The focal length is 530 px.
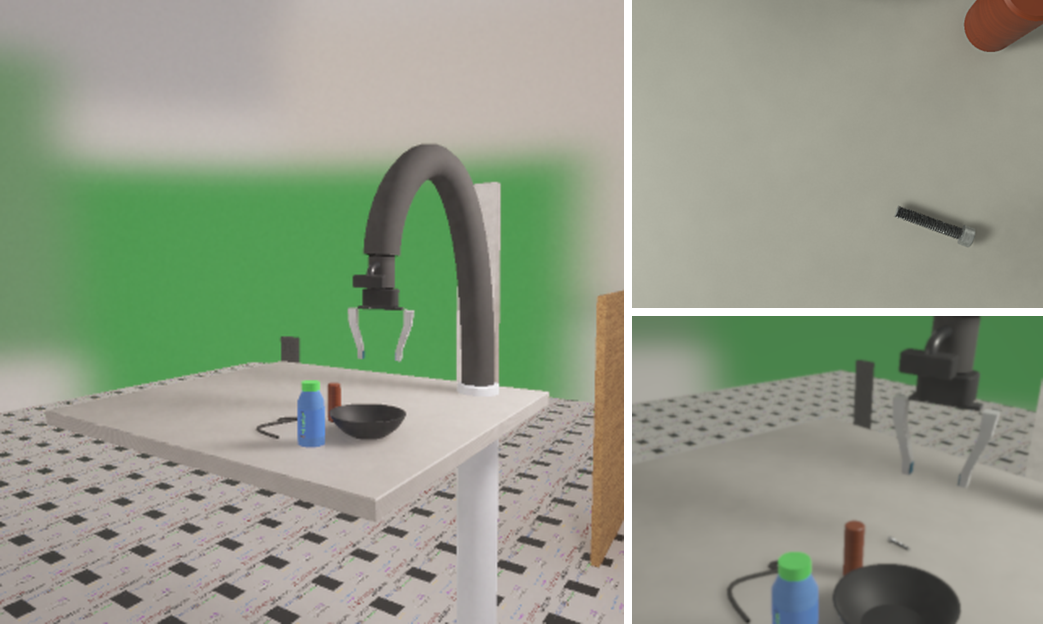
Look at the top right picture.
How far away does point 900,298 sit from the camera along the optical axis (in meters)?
0.245

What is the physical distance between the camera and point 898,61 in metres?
0.241

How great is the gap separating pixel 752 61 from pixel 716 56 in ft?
0.054

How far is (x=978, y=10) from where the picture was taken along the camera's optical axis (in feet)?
0.673

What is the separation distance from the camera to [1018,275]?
0.241 metres

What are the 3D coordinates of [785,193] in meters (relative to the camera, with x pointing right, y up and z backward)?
(-0.024, -0.018, -0.247)

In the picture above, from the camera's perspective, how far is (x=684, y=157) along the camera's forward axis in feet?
0.816

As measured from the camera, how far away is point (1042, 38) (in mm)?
236

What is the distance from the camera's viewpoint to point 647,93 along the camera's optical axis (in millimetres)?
249

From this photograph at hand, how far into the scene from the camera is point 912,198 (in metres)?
0.243

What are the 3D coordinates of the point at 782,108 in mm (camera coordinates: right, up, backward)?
(-25, 21, -245)

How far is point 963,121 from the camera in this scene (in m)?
0.240

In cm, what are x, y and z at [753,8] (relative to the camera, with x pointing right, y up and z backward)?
(-3.8, 6.6, -24.4)

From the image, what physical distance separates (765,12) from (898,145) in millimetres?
86
